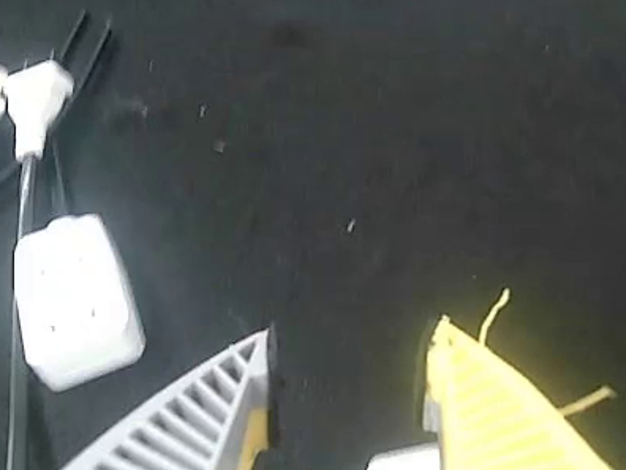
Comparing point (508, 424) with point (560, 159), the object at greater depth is point (560, 159).
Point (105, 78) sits 31.8 centimetres from the camera.
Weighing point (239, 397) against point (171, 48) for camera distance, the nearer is point (239, 397).
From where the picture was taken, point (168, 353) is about 23.4 centimetres away.
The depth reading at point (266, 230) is 26.6 centimetres.
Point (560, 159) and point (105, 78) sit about 19.6 centimetres from each other.
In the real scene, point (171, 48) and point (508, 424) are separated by 26.9 centimetres, point to point.
